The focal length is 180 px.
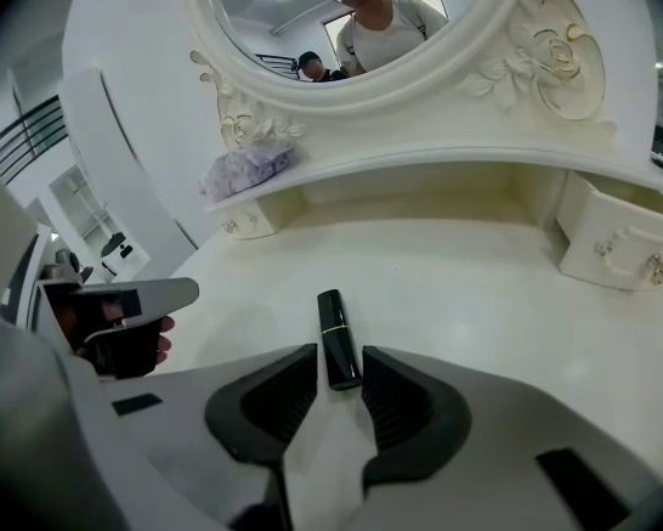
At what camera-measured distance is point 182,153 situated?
1.385 ft

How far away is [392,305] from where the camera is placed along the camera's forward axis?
0.468ft

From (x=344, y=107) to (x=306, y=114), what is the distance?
66 millimetres

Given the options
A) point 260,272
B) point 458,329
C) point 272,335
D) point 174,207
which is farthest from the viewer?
point 174,207

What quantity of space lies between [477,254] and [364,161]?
0.14 m

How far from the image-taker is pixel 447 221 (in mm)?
190

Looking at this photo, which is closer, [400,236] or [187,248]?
[400,236]

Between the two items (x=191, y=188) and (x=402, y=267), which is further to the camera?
(x=191, y=188)

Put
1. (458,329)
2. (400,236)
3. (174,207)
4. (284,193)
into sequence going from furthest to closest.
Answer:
1. (174,207)
2. (284,193)
3. (400,236)
4. (458,329)

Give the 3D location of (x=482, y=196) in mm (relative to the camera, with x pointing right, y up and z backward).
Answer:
(210, 95, -198)

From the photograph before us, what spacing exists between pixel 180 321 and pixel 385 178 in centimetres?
39.2

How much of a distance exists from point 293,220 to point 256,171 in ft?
0.39

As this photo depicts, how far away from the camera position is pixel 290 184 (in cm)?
21.3

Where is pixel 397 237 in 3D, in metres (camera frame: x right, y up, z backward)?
(0.076, 0.032, -0.201)

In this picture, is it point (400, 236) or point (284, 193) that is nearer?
point (400, 236)

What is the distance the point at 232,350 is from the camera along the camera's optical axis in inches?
6.45

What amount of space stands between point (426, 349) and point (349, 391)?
58 millimetres

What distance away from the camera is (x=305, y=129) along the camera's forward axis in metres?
0.26

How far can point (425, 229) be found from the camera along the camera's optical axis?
7.70 inches

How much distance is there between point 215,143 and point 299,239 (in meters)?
0.34

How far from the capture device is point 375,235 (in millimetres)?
219

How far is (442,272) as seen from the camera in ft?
0.48

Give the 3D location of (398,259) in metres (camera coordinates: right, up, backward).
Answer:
(0.068, 0.006, -0.177)
